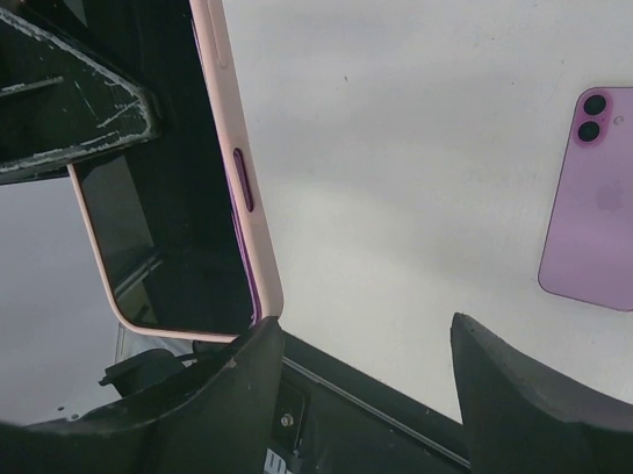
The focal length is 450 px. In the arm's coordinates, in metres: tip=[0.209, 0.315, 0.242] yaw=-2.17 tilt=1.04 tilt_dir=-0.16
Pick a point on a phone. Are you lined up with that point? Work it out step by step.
Phone: pixel (628, 137)
Where the gripper would land, going straight down: (552, 298)
Gap right in the image ≈ 0.052 m
Gap up in the image ≈ 0.108 m
Image right, in the arm's axes = (cos(yaw), sin(yaw)) = (cos(-2.17), sin(-2.17)) = (-0.564, -0.826)
Image up, in the arm's axes = (-sin(yaw), cos(yaw)) = (0.826, -0.564)
Move = gap right * image right + gap up * image up = 0.052 * (-0.564, -0.826) + 0.108 * (0.826, -0.564) = (0.060, -0.104) m
New position = tip + move = (0.209, 0.315) + (0.060, -0.104) = (0.269, 0.211) m
Length of the move = sqrt(0.060^2 + (-0.104)^2) = 0.120 m
Lined up (within 0.02 m)? 0.120 >= 0.02, so no
